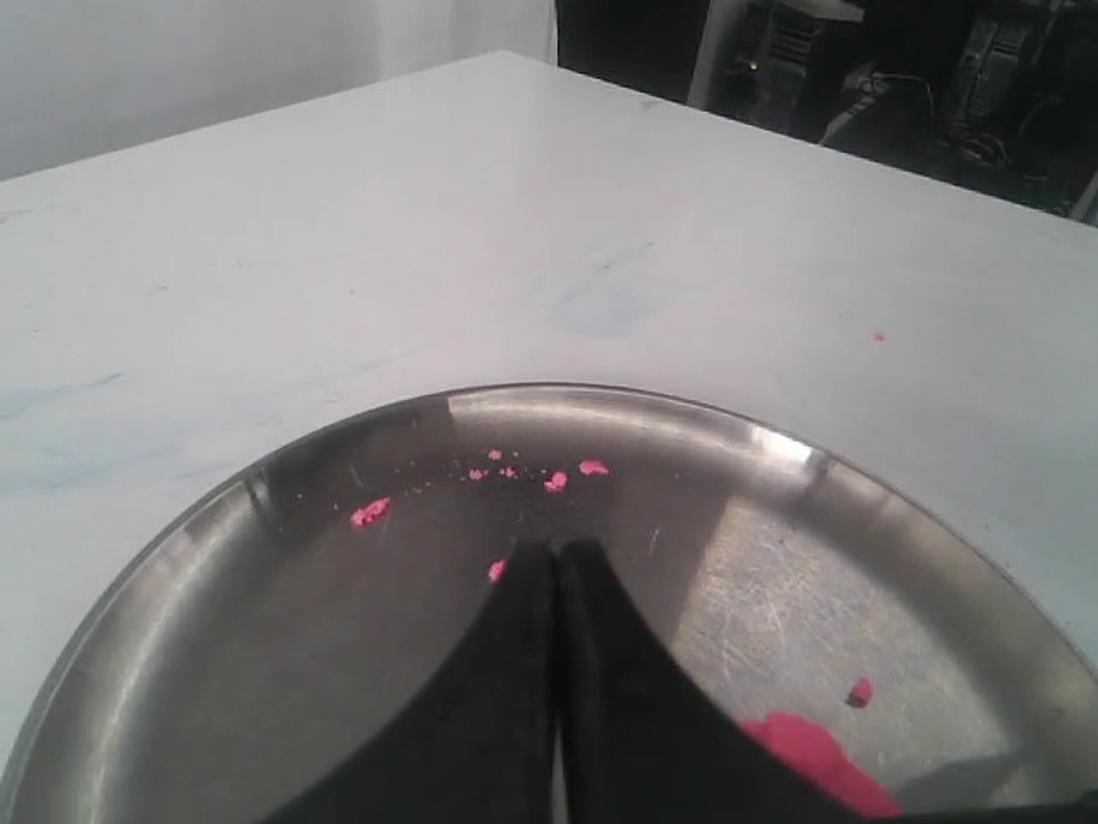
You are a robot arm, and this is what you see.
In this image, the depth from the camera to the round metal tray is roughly 222 mm.
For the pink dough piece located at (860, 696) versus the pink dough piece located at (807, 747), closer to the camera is the pink dough piece located at (807, 747).
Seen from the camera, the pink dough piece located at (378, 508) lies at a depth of 260 mm.
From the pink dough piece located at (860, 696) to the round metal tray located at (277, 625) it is 155 mm.
